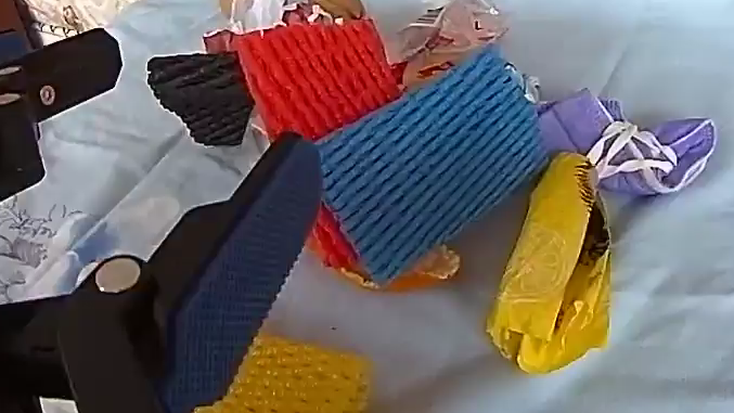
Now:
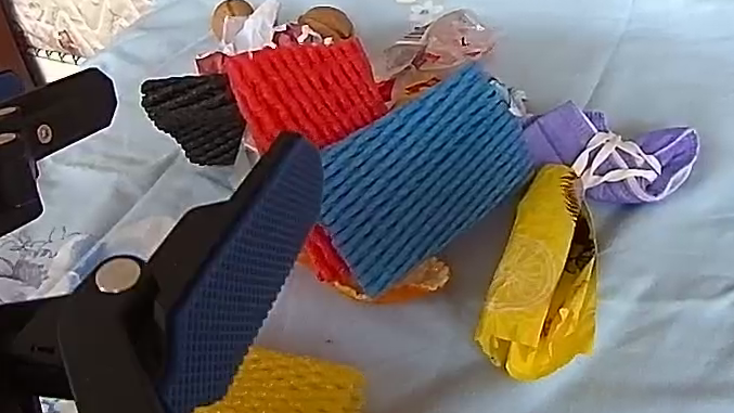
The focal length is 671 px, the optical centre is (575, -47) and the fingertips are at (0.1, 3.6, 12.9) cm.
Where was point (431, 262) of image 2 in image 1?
[442, 250]
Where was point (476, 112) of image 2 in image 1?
[491, 97]
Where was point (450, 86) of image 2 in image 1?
[465, 70]
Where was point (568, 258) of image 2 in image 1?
[582, 249]
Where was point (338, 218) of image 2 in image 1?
[348, 203]
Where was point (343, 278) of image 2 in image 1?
[351, 264]
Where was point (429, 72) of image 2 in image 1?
[443, 55]
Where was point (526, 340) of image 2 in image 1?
[539, 333]
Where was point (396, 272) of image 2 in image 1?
[405, 260]
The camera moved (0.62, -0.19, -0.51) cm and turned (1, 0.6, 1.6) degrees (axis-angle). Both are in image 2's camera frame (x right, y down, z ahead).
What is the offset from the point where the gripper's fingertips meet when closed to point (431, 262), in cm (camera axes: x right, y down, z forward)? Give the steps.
In image 1: (442, 250)
Lens distortion: too large to triangulate
Depth by eye ≈ 22.9 cm
Right of the camera ≈ -5.4 cm
Down from the camera ≈ 11.6 cm
Offset = (right, down, depth) − fingertips = (-5.4, 11.6, 22.9) − (0.1, 3.6, 12.9) = (-5.5, 8.0, 10.0) cm
Between the fingers? no
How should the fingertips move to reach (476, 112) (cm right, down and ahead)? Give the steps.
In image 1: (491, 97)
Lens distortion: too large to triangulate
Depth by eye ≈ 25.3 cm
Right of the camera ≈ -3.8 cm
Down from the camera ≈ 6.2 cm
Offset = (right, down, depth) − fingertips = (-3.8, 6.2, 25.3) − (0.1, 3.6, 12.9) = (-3.9, 2.6, 12.4) cm
Between the fingers? no
